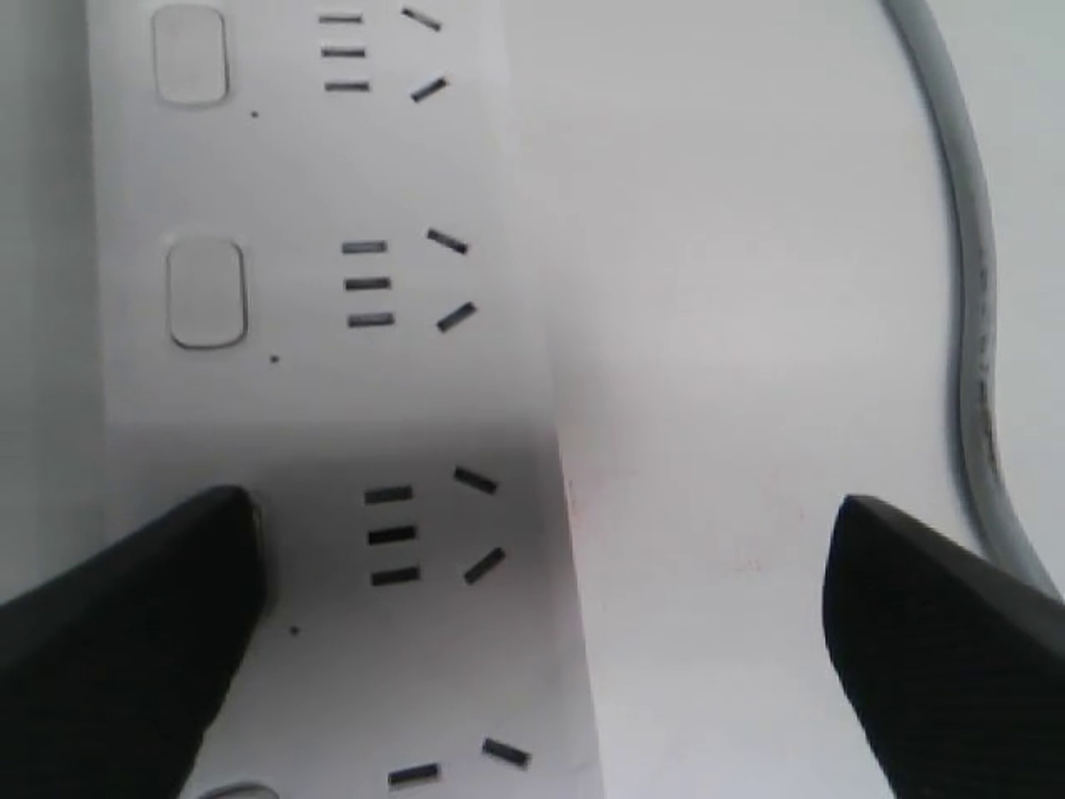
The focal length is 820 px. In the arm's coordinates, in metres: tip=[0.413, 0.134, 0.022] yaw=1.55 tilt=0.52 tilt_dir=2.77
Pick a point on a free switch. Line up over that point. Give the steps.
Free switch: at (205, 295)
Spot straight below the gripper: (530, 588)
Gap right in the picture: about -0.050 m
Gap up in the picture: about 0.043 m
Picture right, in the arm's axes = (cos(yaw), sin(yaw)) = (cos(1.55), sin(1.55)) = (0.021, 1.000)
Picture up, in the arm's axes = (-sin(yaw), cos(yaw)) = (-1.000, 0.021)
Move = gap right * picture right + gap up * picture up = -0.050 * (0.021, 1.000) + 0.043 * (-1.000, 0.021) = (-0.044, -0.049) m
Target = tip + move = (0.413, 0.134) + (-0.044, -0.049) = (0.369, 0.085) m
Length of the move = sqrt((-0.044)^2 + (-0.049)^2) = 0.066 m
Lined up already (within 0.02 m)? 0.066 >= 0.02, so no
